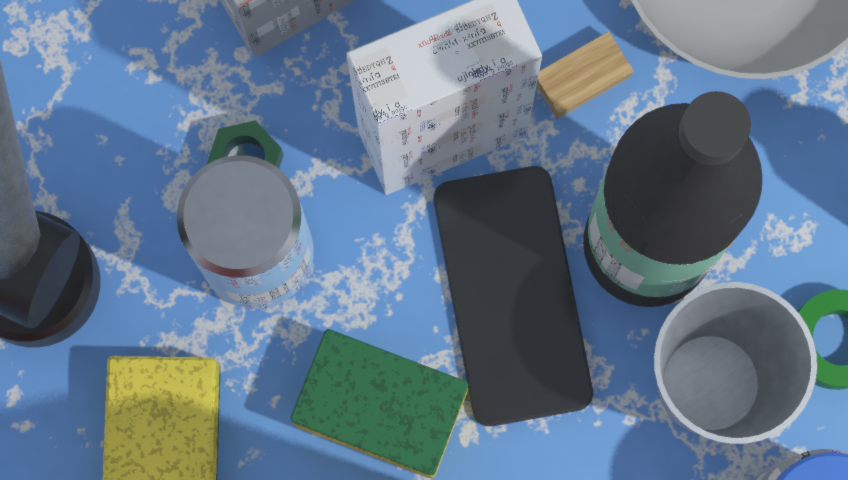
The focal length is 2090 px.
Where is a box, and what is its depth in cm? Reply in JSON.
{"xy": [444, 90], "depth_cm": 105.0}
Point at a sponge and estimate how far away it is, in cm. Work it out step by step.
Pixel: (379, 403)
Edge pixels: (307, 376), (451, 431)
Apparent size = √((451 − 307)² + (431 − 376)²) = 154 px
Real size ≈ 8.6 cm
Depth = focal length × real size ÷ apparent size = 2090 × 8.6 ÷ 154 = 116.7 cm
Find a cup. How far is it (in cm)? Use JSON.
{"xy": [734, 363], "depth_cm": 120.3}
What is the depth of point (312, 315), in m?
1.21
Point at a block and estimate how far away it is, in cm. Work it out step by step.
Pixel: (583, 75)
Edge pixels: (544, 97), (621, 52)
Apparent size = √((621 − 544)² + (97 − 52)²) = 89 px
Real size ≈ 5.3 cm
Depth = focal length × real size ÷ apparent size = 2090 × 5.3 ÷ 89 = 124.5 cm
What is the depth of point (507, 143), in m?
1.23
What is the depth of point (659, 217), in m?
1.01
